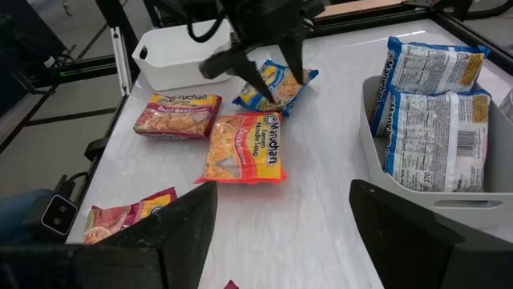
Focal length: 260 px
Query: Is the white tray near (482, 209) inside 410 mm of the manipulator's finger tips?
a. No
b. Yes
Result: b
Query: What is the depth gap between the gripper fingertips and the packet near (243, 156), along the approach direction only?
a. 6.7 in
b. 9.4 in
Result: b
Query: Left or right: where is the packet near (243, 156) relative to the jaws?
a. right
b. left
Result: b
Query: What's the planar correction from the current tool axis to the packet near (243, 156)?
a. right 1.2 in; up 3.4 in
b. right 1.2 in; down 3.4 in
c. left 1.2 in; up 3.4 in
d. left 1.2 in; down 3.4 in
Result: d
